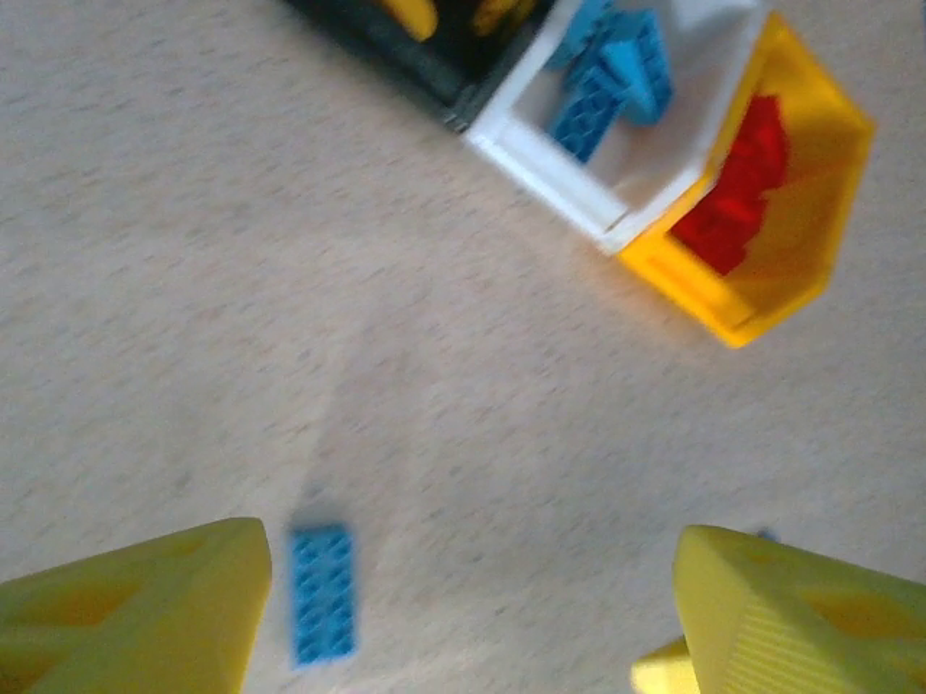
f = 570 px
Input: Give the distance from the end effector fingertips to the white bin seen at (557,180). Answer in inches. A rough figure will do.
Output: 11 in.
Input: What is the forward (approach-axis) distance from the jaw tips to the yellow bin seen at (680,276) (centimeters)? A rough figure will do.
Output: 28 cm.
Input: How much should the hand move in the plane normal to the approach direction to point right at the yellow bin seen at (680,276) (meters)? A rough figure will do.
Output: Right 0.13 m / down 0.05 m.
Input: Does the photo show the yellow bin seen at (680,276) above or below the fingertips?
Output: Above.
